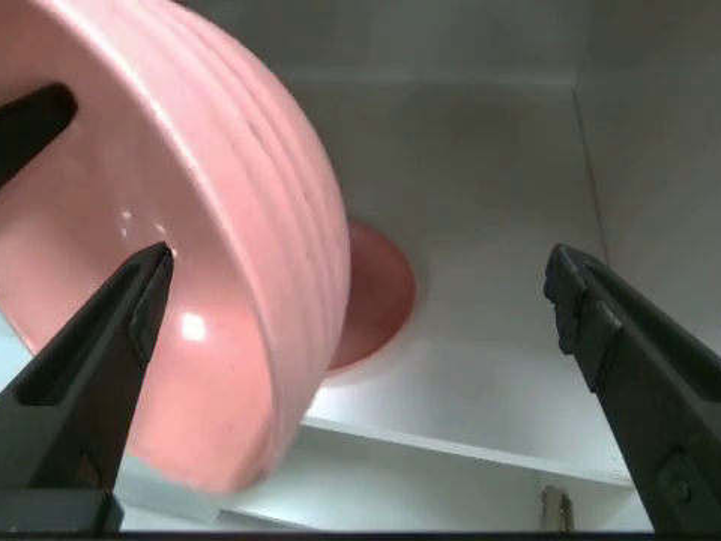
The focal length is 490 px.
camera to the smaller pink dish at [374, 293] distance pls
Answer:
Close to 38.7cm.
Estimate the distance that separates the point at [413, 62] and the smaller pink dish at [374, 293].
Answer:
That's roughly 35.7cm.
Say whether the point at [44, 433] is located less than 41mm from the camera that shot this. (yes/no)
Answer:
No
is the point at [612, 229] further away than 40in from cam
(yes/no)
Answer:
No
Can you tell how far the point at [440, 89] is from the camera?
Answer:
Roughly 60.4cm.
